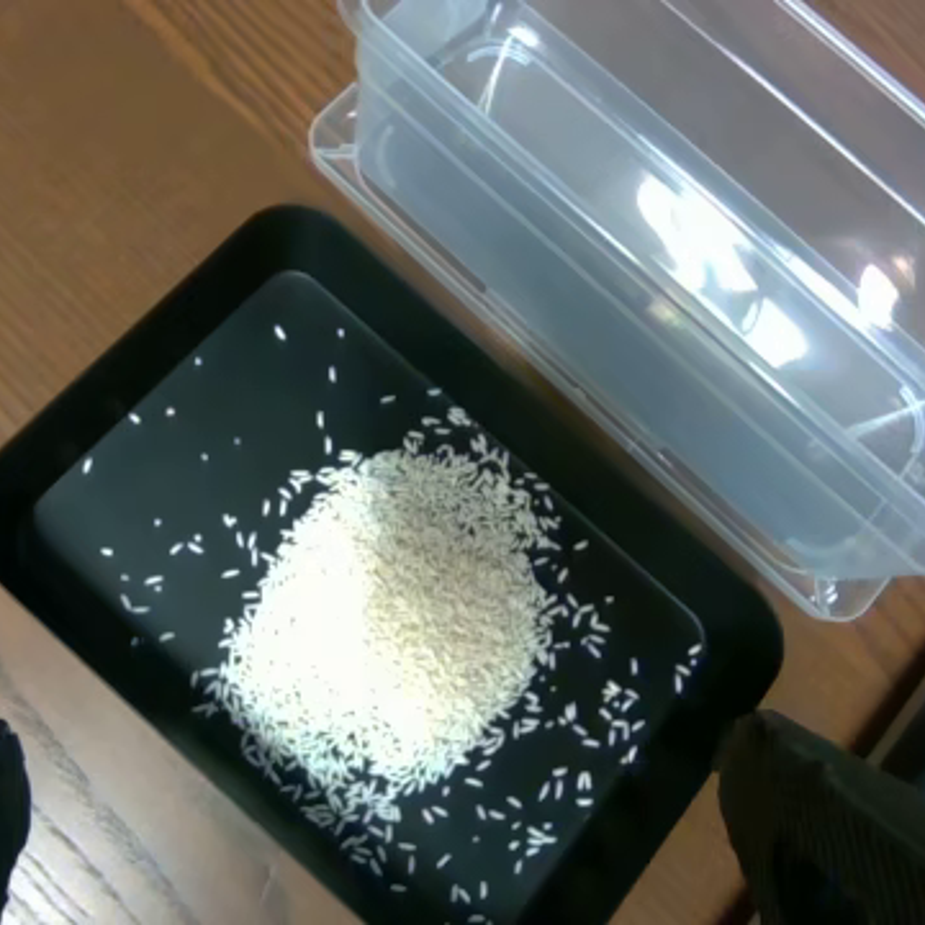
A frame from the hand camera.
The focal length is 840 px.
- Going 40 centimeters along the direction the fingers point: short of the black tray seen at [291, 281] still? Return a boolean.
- false
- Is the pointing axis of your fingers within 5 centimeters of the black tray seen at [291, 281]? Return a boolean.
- true
